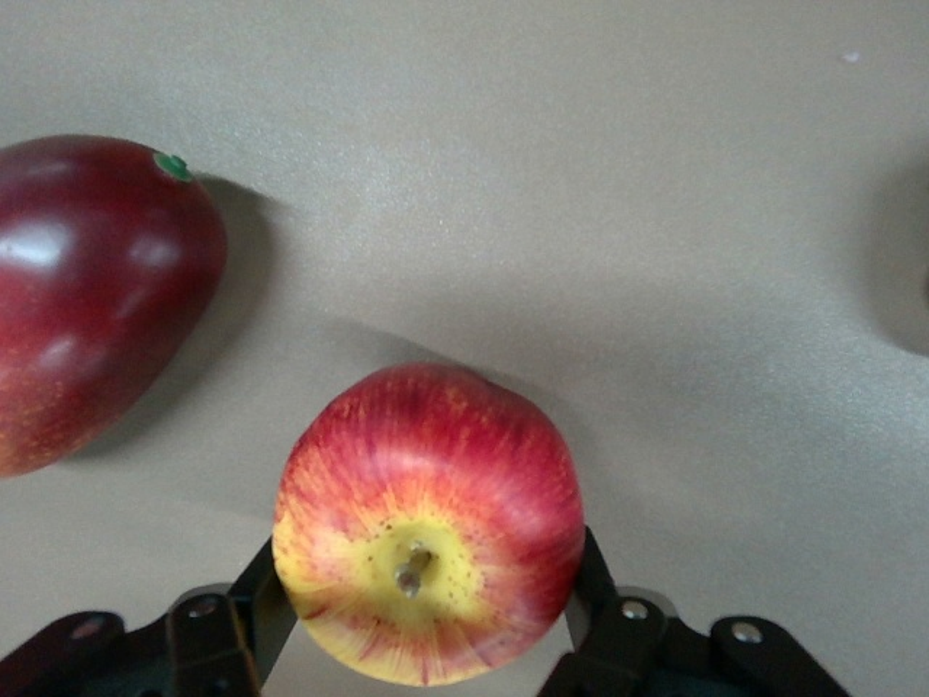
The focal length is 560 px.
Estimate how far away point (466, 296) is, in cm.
17.2
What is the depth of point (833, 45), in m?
0.155
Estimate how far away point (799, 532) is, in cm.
17.4
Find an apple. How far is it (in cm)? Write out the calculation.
Position in the image: (427, 537)
Edges: (276, 503), (582, 547)
Apparent size = sqrt((582 - 276)**2 + (547 - 503)**2) = 309 px
Physical size ~ 6.8 cm
Depth = focal length * physical size / apparent size = 560 * 6.8 / 309 = 12.3 cm
